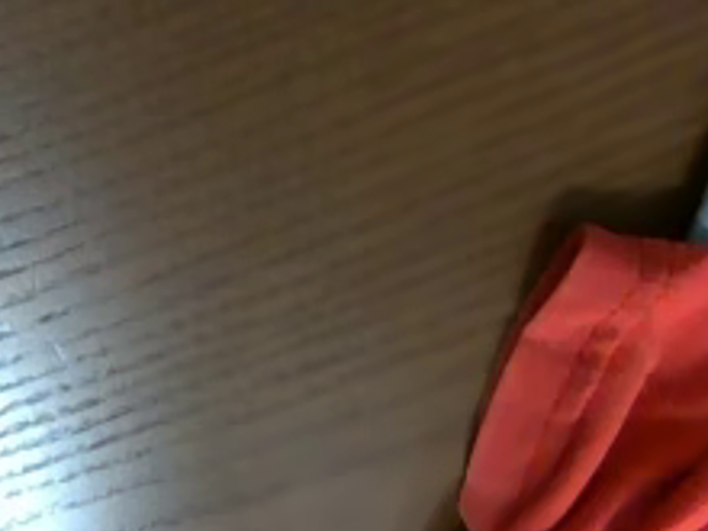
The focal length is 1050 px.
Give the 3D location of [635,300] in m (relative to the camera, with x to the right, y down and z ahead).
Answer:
(0.053, 0.008, 0.219)

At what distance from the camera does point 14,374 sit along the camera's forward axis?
189 millimetres

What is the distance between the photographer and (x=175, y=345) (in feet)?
0.66

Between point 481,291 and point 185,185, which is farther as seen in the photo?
point 481,291

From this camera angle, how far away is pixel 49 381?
192mm

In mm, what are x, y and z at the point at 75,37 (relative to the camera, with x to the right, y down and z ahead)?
(-46, -37, 170)

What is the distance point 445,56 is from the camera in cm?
19.7

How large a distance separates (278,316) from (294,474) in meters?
0.04

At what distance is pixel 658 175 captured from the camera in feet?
0.74

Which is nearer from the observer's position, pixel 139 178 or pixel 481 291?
pixel 139 178

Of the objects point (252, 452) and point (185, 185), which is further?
point (252, 452)

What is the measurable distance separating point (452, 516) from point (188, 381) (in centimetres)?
7.7

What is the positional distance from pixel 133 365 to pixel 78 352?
11 mm

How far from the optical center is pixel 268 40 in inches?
7.22

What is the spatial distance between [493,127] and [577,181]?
0.077 feet

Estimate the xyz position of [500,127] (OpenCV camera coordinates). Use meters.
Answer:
(0.026, -0.025, 0.207)

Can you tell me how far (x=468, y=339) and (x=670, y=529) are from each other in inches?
2.26

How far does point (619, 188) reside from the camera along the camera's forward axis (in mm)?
224

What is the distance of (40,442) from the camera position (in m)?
0.20

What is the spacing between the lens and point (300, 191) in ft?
0.65

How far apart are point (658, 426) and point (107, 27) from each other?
139 millimetres
